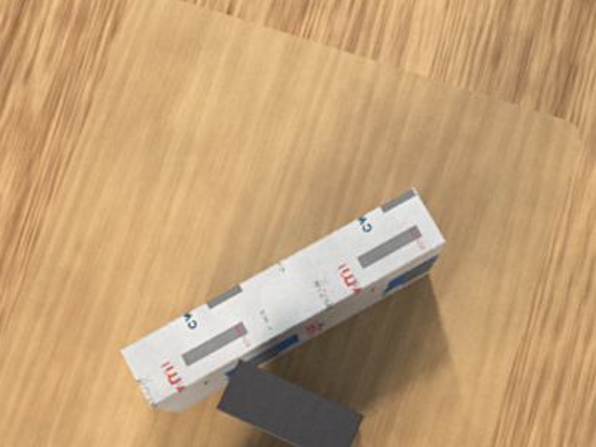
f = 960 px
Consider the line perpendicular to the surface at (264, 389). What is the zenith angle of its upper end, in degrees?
0°.

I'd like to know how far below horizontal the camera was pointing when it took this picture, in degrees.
77°.

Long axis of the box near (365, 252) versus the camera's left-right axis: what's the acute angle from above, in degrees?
29°.

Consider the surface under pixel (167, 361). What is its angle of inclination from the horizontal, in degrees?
0°.

